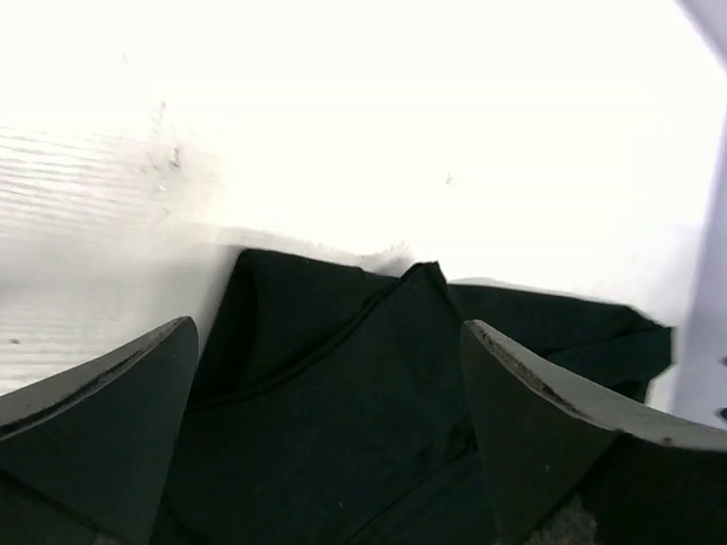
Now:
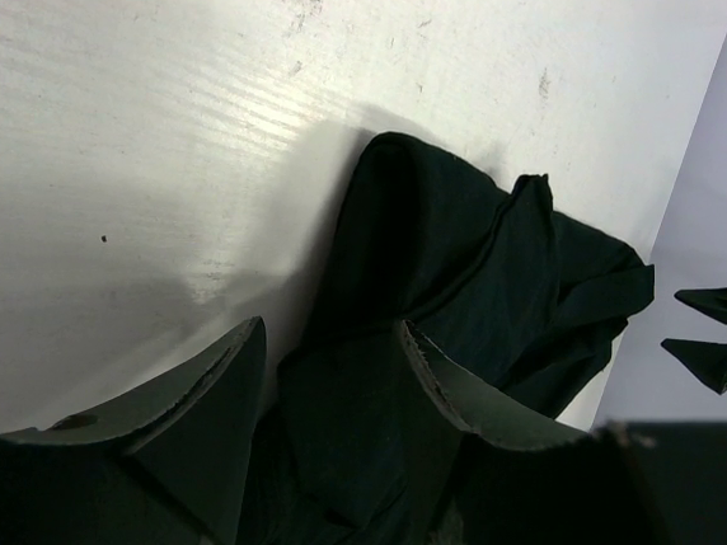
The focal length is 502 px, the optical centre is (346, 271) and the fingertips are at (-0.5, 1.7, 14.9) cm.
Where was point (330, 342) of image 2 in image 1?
[192, 411]
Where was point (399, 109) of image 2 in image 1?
[274, 227]
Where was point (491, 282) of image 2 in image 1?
[364, 358]
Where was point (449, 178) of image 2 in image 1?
[294, 280]
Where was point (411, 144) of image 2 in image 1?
[256, 258]
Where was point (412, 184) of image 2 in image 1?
[256, 288]
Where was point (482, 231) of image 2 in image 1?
[346, 317]
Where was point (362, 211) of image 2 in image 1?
[229, 309]
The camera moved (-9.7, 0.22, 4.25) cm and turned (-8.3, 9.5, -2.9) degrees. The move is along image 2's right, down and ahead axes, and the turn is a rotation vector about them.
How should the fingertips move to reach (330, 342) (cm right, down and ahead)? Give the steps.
In image 1: (192, 411)
Lens distortion: small
With the camera's turn undone = (192, 411) rotated by (8.3, -9.5, 2.9) degrees = (96, 331)
Shift in x = 96 − 330 = -234 px
Pixels from centre = 96 − 346 = -250 px
Depth = (focal length × move right − pixels from centre × move ahead) ÷ shift = (502 × (-9.7) − (-250) × 4.25) ÷ (-234) = (-4869.4 − (-1062.5)) ÷ (-234) = -3806.9 ÷ (-234) = 16.3 cm
Right of the camera = (x − centre x) × depth ÷ focal length = (330 − 346) × 16.3 ÷ 502 = -0.5 cm
Down from the camera = (y − centre y) × depth ÷ focal length = (342 − 271) × 16.3 ÷ 502 = 2.3 cm
Offset = (right, down, depth) − fingertips = (-0.5, 2.3, 16.3) − (-0.5, 1.7, 14.9) = (0.0, 0.6, 1.4) cm
Between the fingers? maybe
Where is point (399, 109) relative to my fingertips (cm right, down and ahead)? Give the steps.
In image 1: (274, 227)
Lens distortion: small
With the camera's turn undone = (274, 227) rotated by (8.3, -9.5, 2.9) degrees = (188, 143)
Shift in x = 188 − 399 = -211 px
Pixels from centre = 188 − 346 = -158 px
Depth = (focal length × move right − pixels from centre × move ahead) ÷ shift = (502 × (-9.7) − (-158) × 4.25) ÷ (-211) = (-4869.4 − (-671.5)) ÷ (-211) = -4197.9 ÷ (-211) = 19.9 cm
Right of the camera = (x − centre x) × depth ÷ focal length = (399 − 346) × 19.9 ÷ 502 = 2.1 cm
Down from the camera = (y − centre y) × depth ÷ focal length = (109 − 271) × 19.9 ÷ 502 = -6.4 cm
Offset = (right, down, depth) − fingertips = (2.1, -6.4, 19.9) − (-0.5, 1.7, 14.9) = (2.6, -8.1, 5.0) cm
Between the fingers? no
